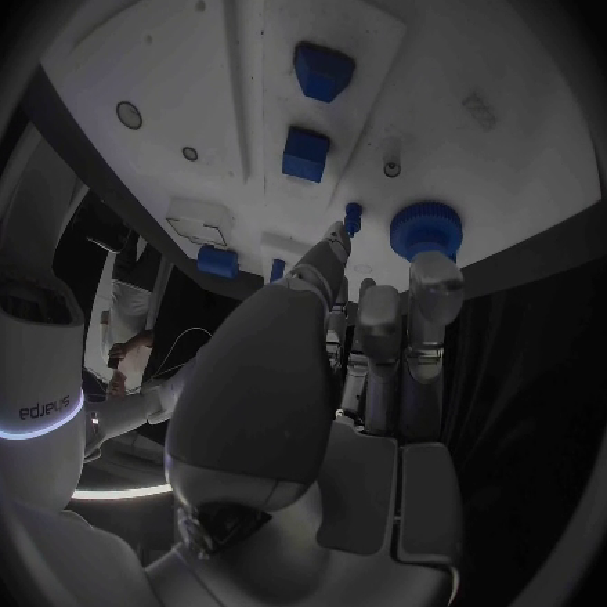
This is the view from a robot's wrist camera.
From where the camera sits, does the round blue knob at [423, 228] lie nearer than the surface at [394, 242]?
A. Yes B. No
A.
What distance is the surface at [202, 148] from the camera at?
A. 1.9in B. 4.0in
B.
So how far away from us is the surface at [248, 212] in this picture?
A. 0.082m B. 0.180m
B.
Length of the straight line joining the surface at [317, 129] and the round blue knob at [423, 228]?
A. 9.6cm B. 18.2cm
A.
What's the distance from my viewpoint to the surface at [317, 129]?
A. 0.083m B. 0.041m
A.
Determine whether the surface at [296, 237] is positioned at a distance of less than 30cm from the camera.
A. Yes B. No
A.
